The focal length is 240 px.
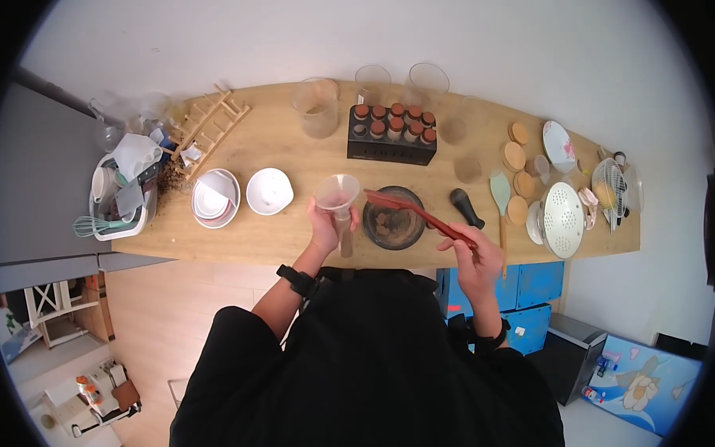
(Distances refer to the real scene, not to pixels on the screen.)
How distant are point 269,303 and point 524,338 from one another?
70.94 inches

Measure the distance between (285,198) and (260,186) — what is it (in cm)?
7.9

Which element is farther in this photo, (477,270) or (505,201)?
(505,201)

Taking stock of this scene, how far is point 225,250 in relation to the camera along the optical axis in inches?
22.95

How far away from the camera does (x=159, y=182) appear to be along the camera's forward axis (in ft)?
1.904

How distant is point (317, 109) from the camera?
1.972 feet

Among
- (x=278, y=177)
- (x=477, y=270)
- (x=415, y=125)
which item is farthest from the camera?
(x=278, y=177)

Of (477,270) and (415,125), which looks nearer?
(477,270)

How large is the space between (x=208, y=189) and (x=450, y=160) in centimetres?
64.2

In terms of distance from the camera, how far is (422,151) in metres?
0.551

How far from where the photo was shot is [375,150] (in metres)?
0.561

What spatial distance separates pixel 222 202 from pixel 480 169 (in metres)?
0.689

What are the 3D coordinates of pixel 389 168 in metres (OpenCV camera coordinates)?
(0.083, -0.141, 0.610)

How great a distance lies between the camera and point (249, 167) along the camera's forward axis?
0.595 meters

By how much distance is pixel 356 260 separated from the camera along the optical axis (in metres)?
0.592

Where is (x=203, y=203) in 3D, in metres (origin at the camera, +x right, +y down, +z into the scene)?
(-0.384, -0.053, 0.517)

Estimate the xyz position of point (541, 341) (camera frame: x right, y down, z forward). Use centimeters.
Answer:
(145.6, 90.9, 132.2)

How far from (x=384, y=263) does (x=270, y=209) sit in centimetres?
30.8

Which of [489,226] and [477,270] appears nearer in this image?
[477,270]

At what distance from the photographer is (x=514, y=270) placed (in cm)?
123.6

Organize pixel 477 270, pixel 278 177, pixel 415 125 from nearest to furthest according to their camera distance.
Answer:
pixel 477 270 < pixel 415 125 < pixel 278 177

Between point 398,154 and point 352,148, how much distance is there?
0.361ft

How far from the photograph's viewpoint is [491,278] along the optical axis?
0.829 feet
